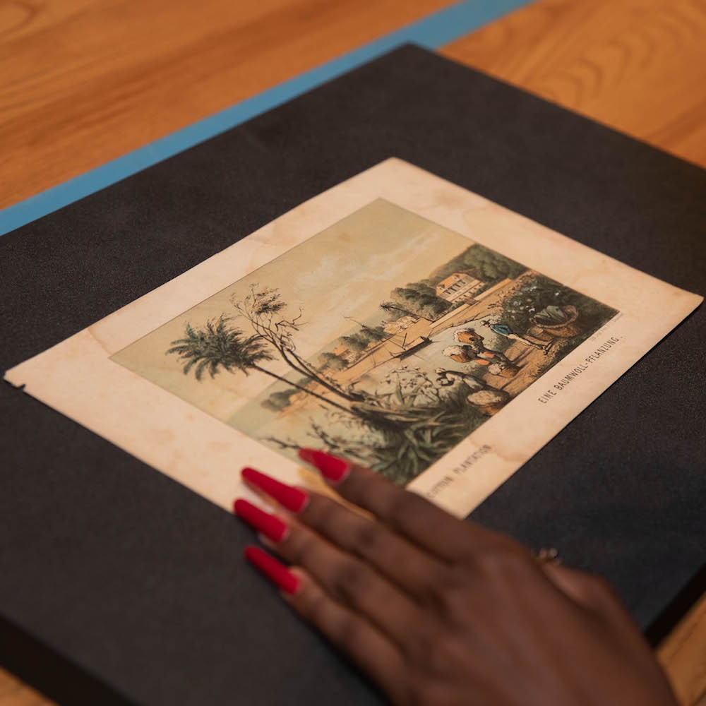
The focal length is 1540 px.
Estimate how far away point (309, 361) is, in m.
0.568
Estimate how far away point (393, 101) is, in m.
0.729
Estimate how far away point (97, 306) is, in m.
0.588
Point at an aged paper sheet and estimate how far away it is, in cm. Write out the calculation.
Position in the image: (366, 342)
Edge pixels: (10, 381), (697, 297)
Span in pixels = sqrt((697 - 10)^2 + (381 - 297)^2) = 692 px
Real span ≈ 26.0 cm
Distance from the camera = focal length * real span / span in pixels = 1540 * 26.0 / 692 = 57.9 cm
